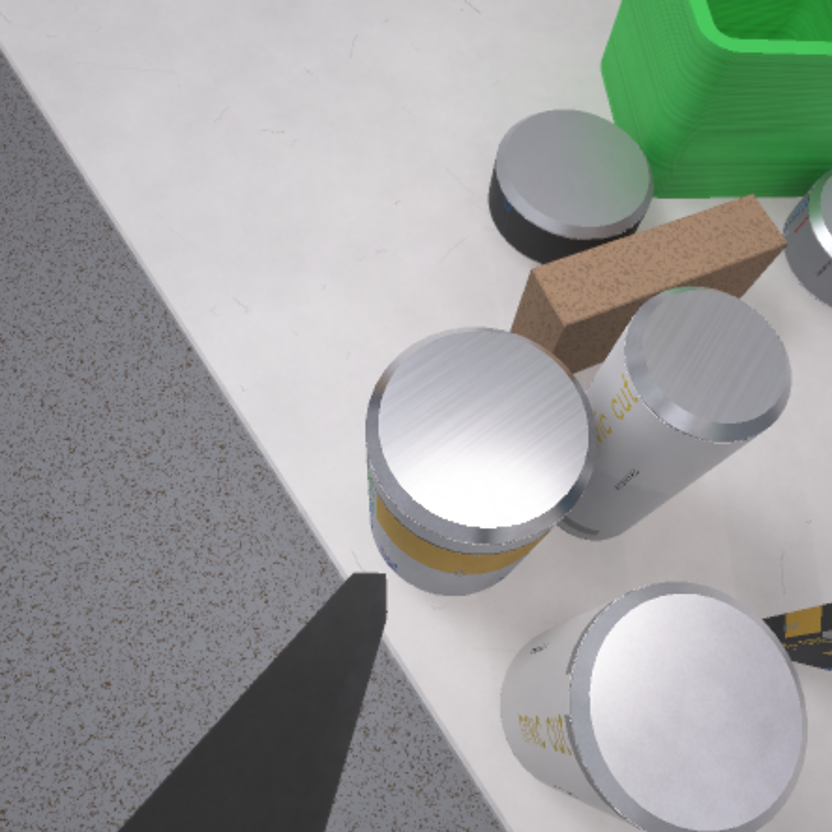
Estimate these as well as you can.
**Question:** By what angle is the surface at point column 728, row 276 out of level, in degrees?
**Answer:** Approx. 90°.

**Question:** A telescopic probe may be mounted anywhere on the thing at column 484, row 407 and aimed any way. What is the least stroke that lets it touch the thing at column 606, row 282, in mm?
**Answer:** Approx. 41 millimeters.

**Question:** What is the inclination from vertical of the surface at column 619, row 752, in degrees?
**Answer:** Approx. 90°.

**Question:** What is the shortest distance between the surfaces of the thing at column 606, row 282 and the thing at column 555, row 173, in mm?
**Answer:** Approx. 20 millimeters.

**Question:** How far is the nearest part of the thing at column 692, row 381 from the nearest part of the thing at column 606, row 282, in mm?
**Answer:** Approx. 30 millimeters.

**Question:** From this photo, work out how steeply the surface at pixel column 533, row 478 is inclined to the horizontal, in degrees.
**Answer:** Approx. 0°.

